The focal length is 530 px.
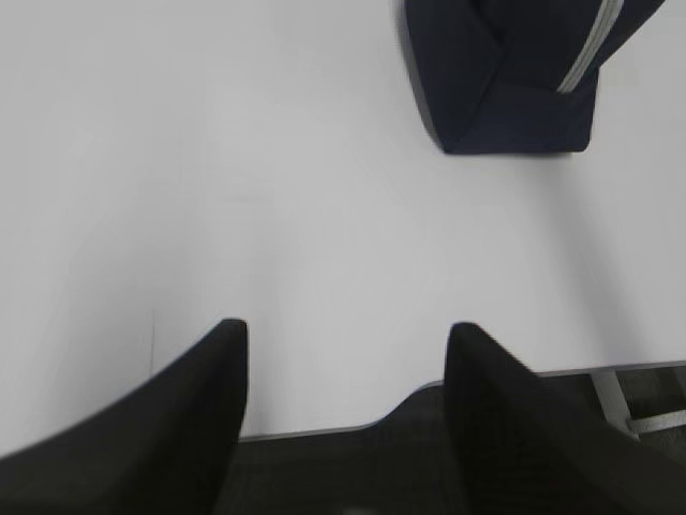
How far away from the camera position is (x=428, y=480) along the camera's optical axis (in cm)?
96.6

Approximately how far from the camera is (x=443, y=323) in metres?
0.39

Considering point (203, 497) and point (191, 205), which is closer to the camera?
point (203, 497)

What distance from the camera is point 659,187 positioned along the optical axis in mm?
496

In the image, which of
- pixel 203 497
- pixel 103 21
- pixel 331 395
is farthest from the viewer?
pixel 103 21

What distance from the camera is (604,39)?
0.36 m

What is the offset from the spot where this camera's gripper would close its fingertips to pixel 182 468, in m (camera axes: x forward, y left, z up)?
(-0.045, 0.025, -0.001)

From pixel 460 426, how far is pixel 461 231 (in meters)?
0.34

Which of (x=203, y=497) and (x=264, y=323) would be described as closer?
(x=203, y=497)

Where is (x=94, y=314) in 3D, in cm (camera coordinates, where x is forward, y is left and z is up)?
(35.7, 16.7, -5.1)

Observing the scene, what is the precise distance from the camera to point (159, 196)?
41.1 cm

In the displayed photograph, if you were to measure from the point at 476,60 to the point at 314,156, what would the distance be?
0.498 ft

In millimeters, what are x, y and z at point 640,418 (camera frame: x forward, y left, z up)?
(1083, -605, -366)

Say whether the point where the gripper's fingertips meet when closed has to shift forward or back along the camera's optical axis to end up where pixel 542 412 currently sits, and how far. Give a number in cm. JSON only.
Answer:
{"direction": "back", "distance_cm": 4.0}

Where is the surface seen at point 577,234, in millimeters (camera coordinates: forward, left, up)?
(454, -200, 4)

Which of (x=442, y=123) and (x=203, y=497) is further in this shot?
(x=442, y=123)

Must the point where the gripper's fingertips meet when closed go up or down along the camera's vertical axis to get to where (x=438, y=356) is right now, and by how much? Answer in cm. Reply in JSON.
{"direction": "down", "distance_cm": 5.3}

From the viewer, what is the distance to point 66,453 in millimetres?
65

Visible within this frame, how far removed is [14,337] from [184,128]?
0.20 meters

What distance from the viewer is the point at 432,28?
0.49m

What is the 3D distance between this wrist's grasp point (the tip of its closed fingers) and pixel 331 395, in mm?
244

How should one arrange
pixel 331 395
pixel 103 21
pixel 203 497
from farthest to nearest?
pixel 103 21 > pixel 331 395 > pixel 203 497

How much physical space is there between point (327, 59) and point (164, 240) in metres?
0.25

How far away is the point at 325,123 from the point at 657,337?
0.32 metres

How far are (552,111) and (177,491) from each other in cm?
43.0

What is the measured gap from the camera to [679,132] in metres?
0.54

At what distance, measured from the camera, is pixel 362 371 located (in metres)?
0.36
